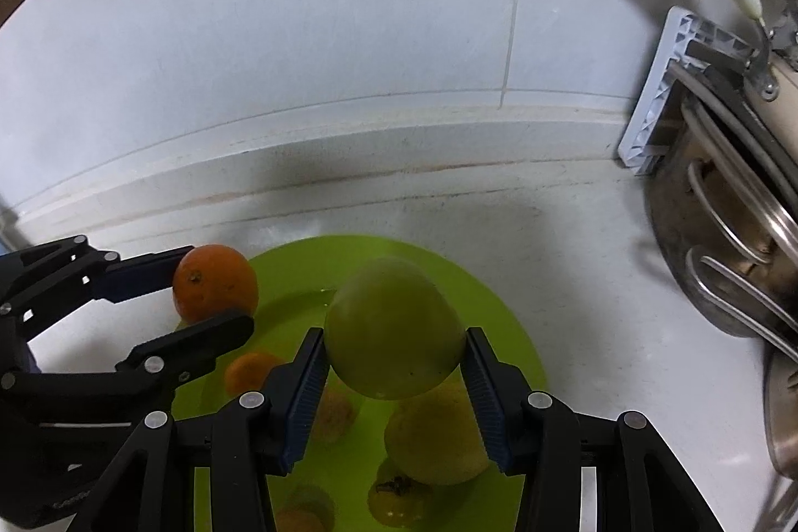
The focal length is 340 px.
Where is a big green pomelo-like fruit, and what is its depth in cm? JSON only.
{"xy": [394, 338], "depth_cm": 9.4}
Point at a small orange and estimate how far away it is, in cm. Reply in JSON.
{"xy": [214, 278], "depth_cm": 12.6}
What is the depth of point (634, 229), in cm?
22.8
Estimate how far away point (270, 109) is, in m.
0.224
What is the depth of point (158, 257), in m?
0.130
